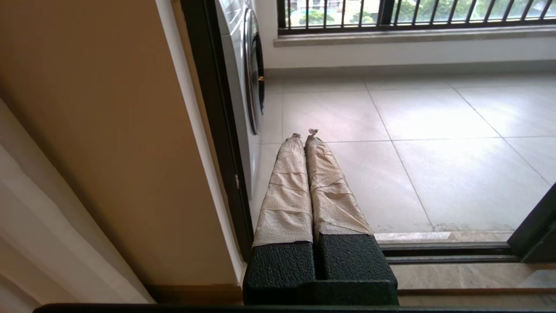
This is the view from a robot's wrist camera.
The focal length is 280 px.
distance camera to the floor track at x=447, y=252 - 101.1 cm
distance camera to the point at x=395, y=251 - 102.7 cm
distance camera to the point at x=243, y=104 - 94.3 cm
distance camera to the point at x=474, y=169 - 137.0 cm
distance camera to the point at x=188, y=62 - 49.8 cm
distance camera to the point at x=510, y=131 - 158.2 cm
